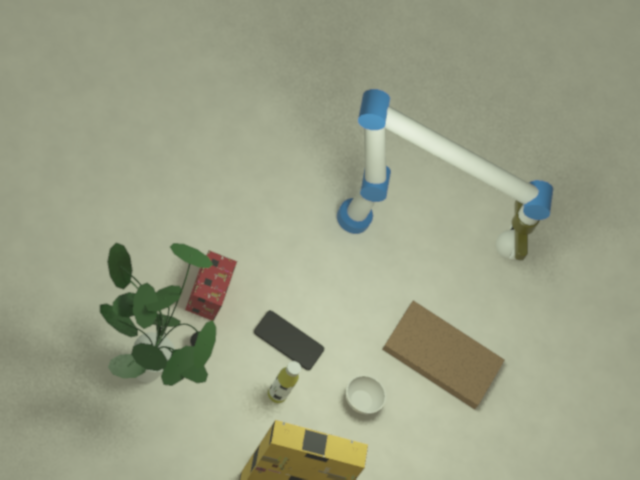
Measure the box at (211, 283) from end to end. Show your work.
Physical size ≈ 14.2 cm
Edges: (200, 315), (222, 255)
Size in pixels = √((222 − 200)² + (315 − 255)²) = 64 px
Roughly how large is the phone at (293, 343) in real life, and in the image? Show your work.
Physical size ≈ 15.4 cm
Edges: (261, 321), (317, 360)
Size in pixels = √((317 − 261)² + (360 − 321)²) = 68 px
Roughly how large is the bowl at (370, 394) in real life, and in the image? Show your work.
Physical size ≈ 8.7 cm
Edges: (346, 394), (385, 394)
Size in pixels = 385 − 346 = 39 px
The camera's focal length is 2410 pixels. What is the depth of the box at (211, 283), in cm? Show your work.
Distance from the camera = focal length × physical size / size in pixels = 2410 × 14.2 / 64 = 534.7 cm
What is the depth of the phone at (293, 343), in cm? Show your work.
Distance from the camera = focal length × physical size / size in pixels = 2410 × 15.4 / 68 = 545.8 cm
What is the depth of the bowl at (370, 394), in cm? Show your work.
Distance from the camera = focal length × physical size / size in pixels = 2410 × 8.7 / 39 = 537.6 cm
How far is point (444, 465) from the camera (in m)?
5.35
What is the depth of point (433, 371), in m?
5.43
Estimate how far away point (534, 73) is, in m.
5.95
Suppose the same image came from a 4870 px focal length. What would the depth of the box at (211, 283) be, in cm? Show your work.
Distance from the camera = focal length × physical size / size in pixels = 4870 × 14.2 / 64 = 1080.5 cm
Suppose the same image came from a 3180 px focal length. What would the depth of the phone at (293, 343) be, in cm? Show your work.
Distance from the camera = focal length × physical size / size in pixels = 3180 × 15.4 / 68 = 720.2 cm
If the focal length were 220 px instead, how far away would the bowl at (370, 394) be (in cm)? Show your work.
Distance from the camera = focal length × physical size / size in pixels = 220 × 8.7 / 39 = 49.1 cm
